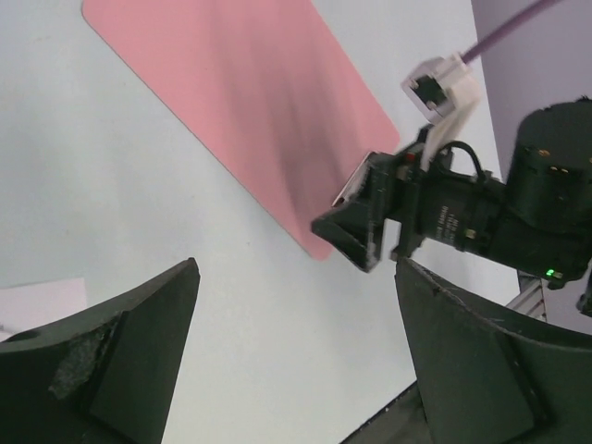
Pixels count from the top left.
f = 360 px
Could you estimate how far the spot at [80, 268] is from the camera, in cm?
The spot at [80, 268] sits 26.6 cm from the camera.
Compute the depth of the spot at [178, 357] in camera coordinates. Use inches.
The spot at [178, 357] sits 5.0 in from the camera.
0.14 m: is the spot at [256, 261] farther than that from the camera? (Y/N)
Y
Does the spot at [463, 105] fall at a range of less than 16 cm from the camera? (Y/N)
N
